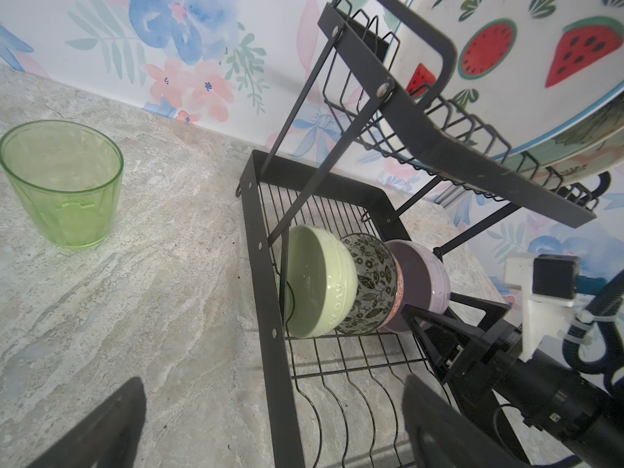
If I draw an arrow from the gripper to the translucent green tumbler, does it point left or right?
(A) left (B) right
(A) left
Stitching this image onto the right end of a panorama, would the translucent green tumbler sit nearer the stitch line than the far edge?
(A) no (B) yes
(B) yes
